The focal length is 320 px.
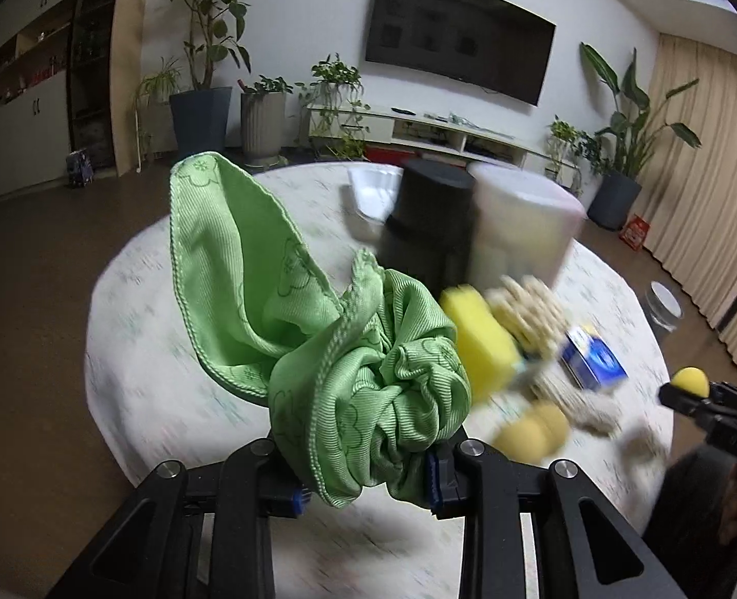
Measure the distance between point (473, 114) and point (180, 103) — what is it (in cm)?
197.7

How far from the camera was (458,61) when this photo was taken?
1662 millimetres

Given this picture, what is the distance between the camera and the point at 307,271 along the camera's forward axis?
86mm

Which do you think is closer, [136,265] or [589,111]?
[136,265]

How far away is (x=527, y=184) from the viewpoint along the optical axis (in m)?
0.232

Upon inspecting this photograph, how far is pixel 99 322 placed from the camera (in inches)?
7.93

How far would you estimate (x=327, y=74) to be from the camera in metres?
1.530

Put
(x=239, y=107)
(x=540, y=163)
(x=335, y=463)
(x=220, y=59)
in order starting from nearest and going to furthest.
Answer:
(x=335, y=463) < (x=220, y=59) < (x=239, y=107) < (x=540, y=163)

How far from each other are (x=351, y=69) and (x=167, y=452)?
204.9 centimetres

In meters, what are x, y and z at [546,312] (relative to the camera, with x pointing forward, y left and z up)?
(0.200, -0.126, -0.009)

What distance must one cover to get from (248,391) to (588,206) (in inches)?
114.54

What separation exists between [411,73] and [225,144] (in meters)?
1.382

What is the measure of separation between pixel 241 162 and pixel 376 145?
0.889 meters

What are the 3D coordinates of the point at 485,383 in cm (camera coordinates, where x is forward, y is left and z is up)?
(18.5, -7.3, -5.2)

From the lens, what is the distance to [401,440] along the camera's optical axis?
73mm

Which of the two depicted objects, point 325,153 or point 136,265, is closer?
point 136,265

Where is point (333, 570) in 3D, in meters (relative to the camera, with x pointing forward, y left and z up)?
(0.111, 0.017, -0.131)

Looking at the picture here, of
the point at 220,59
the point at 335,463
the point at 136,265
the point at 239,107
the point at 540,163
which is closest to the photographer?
the point at 335,463

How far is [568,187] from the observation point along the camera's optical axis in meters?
2.000

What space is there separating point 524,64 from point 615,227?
5.211 feet

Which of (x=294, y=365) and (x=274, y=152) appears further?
(x=274, y=152)

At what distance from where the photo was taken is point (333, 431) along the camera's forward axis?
68mm

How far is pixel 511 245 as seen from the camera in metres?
0.250
